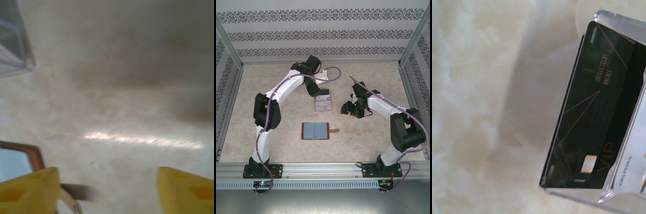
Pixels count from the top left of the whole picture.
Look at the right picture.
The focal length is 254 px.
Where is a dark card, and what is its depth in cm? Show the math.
Pixel: (598, 109)
Edge pixels: (574, 188), (619, 34)
Size in pixels = sqrt((619 - 574)^2 + (188 - 34)^2) = 160 px
True size: about 8.9 cm
Depth = focal length * true size / size in pixels = 254 * 8.9 / 160 = 14.1 cm
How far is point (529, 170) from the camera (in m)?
0.216
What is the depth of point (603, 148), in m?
0.152
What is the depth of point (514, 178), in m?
0.220
